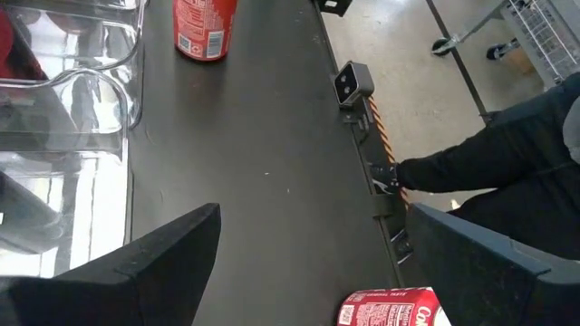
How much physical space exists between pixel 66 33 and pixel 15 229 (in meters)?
0.211

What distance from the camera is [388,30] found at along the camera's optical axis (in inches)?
71.44

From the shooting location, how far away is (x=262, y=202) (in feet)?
1.010

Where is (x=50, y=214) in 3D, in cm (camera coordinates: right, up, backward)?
(-20.5, -4.1, -24.6)

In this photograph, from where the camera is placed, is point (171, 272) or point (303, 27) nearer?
point (171, 272)

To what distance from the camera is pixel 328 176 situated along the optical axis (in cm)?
34.6

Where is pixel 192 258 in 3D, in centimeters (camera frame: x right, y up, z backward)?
(-2.8, -2.6, -8.2)

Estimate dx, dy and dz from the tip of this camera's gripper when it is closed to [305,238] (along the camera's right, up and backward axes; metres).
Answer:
(0.004, -0.057, -0.198)

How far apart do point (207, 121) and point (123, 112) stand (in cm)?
8.3

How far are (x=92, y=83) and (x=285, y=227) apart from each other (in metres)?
0.249

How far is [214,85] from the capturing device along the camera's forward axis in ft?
1.132

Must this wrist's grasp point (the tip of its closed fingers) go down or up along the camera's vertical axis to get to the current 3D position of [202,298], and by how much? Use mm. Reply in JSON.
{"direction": "down", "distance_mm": 97}

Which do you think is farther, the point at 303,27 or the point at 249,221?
the point at 303,27

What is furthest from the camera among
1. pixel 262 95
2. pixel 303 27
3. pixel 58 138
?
pixel 303 27

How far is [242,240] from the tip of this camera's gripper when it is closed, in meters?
0.194

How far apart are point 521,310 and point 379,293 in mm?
212

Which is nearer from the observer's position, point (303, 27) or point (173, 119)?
point (173, 119)

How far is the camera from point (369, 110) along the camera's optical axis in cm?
36.9

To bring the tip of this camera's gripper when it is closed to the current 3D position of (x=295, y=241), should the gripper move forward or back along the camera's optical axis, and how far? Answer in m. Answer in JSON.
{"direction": "forward", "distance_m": 0.193}

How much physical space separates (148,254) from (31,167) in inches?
10.71

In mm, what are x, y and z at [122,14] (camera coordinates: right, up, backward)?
(-202, 180, -345)

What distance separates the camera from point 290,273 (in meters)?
0.288

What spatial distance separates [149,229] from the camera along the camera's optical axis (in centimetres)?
26.5

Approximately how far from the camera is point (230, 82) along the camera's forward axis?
35.4 cm

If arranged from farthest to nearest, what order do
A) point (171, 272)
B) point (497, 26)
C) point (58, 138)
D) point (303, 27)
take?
point (497, 26) > point (303, 27) > point (58, 138) > point (171, 272)

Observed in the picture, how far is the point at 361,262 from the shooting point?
31.6 cm

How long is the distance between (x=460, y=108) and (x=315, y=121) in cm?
171.3
